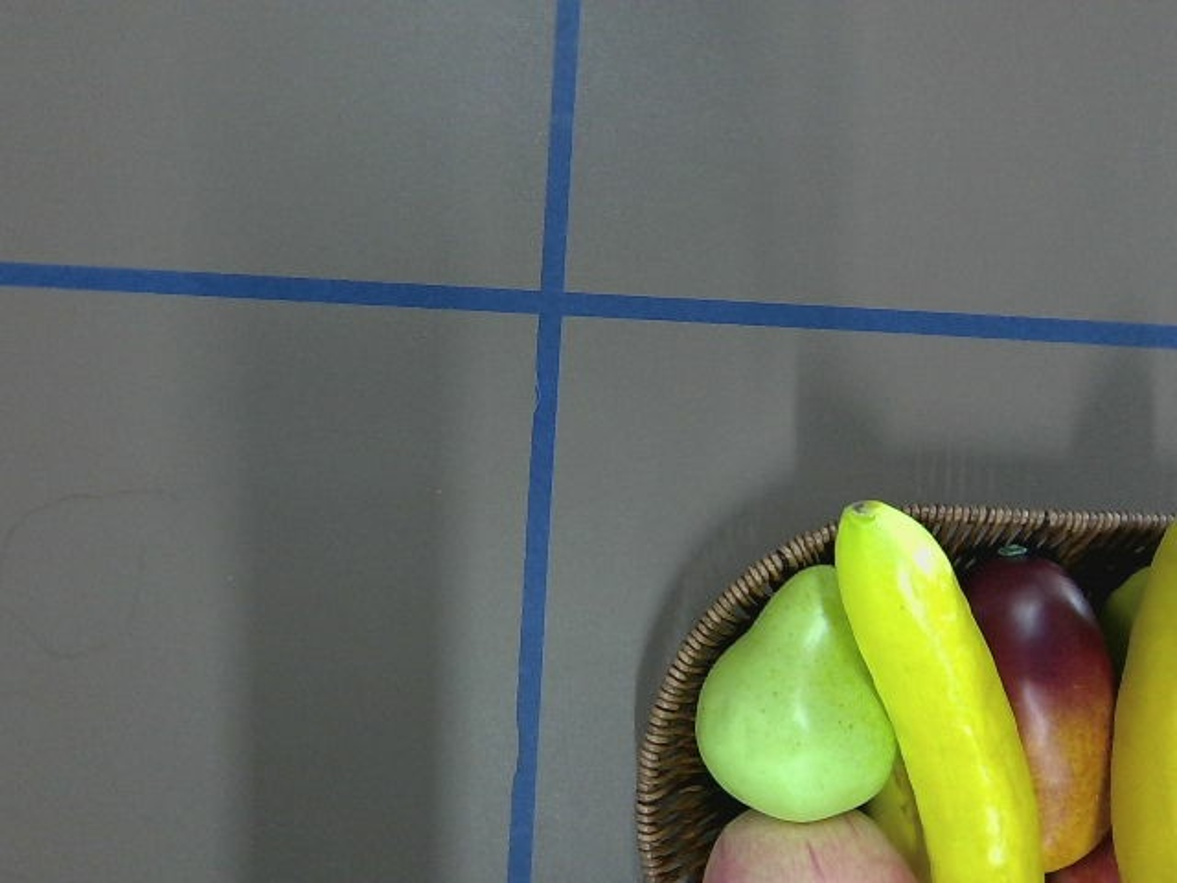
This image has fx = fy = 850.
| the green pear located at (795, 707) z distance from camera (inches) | 11.8 |
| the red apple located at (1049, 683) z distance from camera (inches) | 12.1 |
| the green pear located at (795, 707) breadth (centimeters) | 6.8 |
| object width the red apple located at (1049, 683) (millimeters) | 38 |
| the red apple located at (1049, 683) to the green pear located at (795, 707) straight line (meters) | 0.095 |
